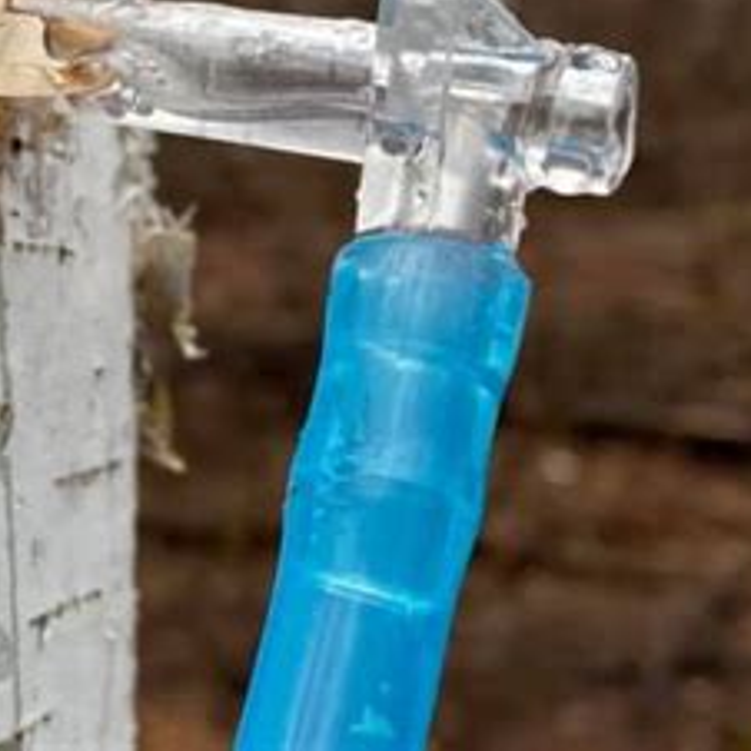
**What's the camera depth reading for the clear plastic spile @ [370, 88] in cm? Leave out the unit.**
19.3

